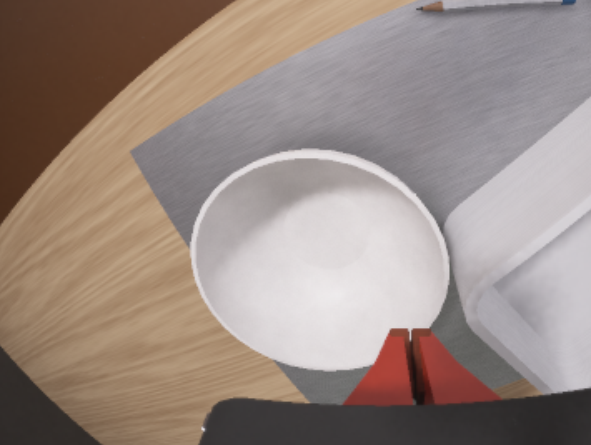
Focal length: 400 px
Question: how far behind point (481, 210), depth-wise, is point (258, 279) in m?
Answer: 0.061 m

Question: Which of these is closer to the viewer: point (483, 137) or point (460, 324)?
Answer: point (483, 137)

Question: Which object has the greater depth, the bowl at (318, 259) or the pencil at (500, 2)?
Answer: the bowl

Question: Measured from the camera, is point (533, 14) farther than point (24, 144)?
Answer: no

